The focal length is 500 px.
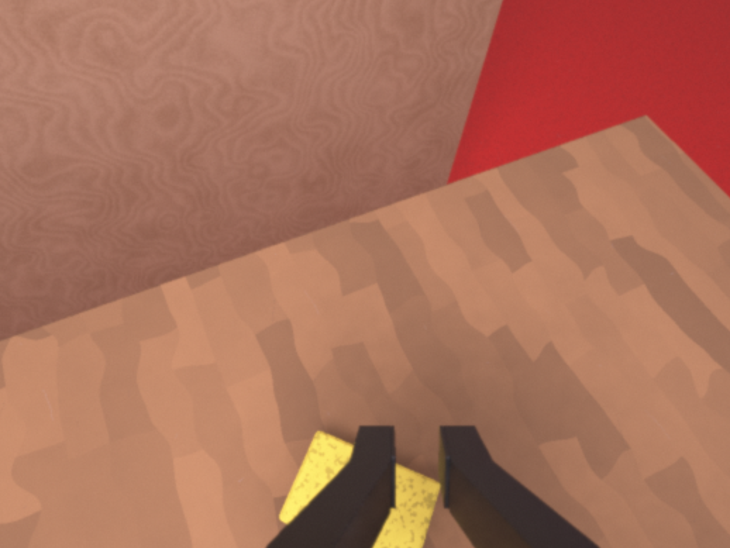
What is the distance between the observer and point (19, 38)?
48.2 cm

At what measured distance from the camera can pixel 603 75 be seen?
1595 millimetres

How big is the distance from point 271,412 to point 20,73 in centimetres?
44.3

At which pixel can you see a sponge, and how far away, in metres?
[402,521], 0.313 metres

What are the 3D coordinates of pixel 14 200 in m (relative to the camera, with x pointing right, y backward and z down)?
(-0.444, -0.636, -0.093)

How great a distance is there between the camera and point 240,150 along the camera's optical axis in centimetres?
72.8

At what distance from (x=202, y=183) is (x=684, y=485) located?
68.3 centimetres

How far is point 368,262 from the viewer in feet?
1.415

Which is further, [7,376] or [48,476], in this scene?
[7,376]

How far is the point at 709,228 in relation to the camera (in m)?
0.469

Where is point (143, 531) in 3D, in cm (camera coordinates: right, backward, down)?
(-14.2, -32.7, 16.5)

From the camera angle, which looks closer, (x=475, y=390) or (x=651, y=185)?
(x=475, y=390)

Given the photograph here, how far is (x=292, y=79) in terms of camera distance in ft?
2.171

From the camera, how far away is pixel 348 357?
0.389 m

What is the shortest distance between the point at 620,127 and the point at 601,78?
1263 mm

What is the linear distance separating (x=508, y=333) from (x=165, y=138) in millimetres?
509

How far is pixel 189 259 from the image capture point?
0.897m

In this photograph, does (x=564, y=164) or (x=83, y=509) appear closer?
(x=83, y=509)
